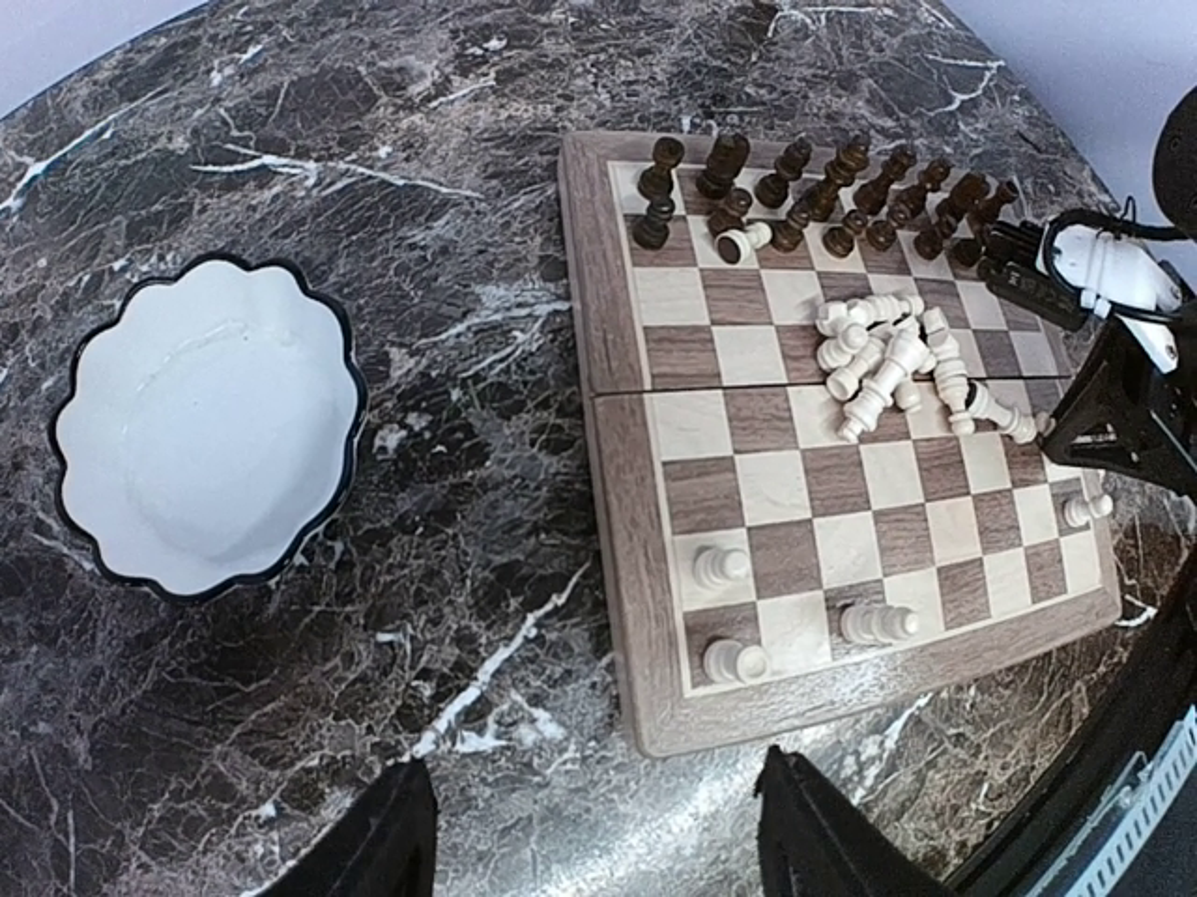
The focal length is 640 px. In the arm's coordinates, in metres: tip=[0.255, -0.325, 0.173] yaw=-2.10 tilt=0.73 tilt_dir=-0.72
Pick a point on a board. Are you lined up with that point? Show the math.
Board: at (713, 419)
Going straight down, the gripper lands at: (530, 703)
Offset right in the image: about 0.072 m
Offset up in the image: about 0.112 m
Image right, in the arm's axes = (cos(yaw), sin(yaw)) = (cos(-2.10), sin(-2.10)) = (-0.505, -0.863)
Image up, in the arm's axes = (-sin(yaw), cos(yaw)) = (0.863, -0.505)
Move = offset right * image right + offset up * image up = 0.072 * (-0.505, -0.863) + 0.112 * (0.863, -0.505) = (0.060, -0.119) m
New position = tip + move = (0.255, -0.325) + (0.060, -0.119) = (0.315, -0.444) m
Distance to move = sqrt(0.060^2 + (-0.119)^2) = 0.133 m
Lined up (within 0.02 m)? 0.133 >= 0.02, so no
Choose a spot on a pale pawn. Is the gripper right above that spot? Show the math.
Pale pawn: at (904, 354)
Going straight down, the gripper lands at: (530, 703)
Offset right in the image: about 0.152 m
Offset up in the image: about 0.135 m
Image right, in the arm's axes = (cos(yaw), sin(yaw)) = (cos(-2.10), sin(-2.10)) = (-0.505, -0.863)
Image up, in the arm's axes = (-sin(yaw), cos(yaw)) = (0.863, -0.505)
Move = offset right * image right + offset up * image up = 0.152 * (-0.505, -0.863) + 0.135 * (0.863, -0.505) = (0.040, -0.199) m
New position = tip + move = (0.255, -0.325) + (0.040, -0.199) = (0.295, -0.524) m
Distance to move = sqrt(0.040^2 + (-0.199)^2) = 0.203 m
Lined up (within 0.02 m)? 0.203 >= 0.02, so no
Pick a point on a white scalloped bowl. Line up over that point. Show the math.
White scalloped bowl: at (210, 421)
Going straight down, the gripper lands at: (530, 703)
Offset right in the image: about -0.143 m
Offset up in the image: about 0.111 m
Image right, in the arm's axes = (cos(yaw), sin(yaw)) = (cos(-2.10), sin(-2.10)) = (-0.505, -0.863)
Image up, in the arm's axes = (-sin(yaw), cos(yaw)) = (0.863, -0.505)
Move = offset right * image right + offset up * image up = -0.143 * (-0.505, -0.863) + 0.111 * (0.863, -0.505) = (0.168, 0.067) m
New position = tip + move = (0.255, -0.325) + (0.168, 0.067) = (0.423, -0.258) m
Distance to move = sqrt(0.168^2 + 0.067^2) = 0.181 m
Lined up to begin with (within 0.02 m)? 0.181 >= 0.02, so no
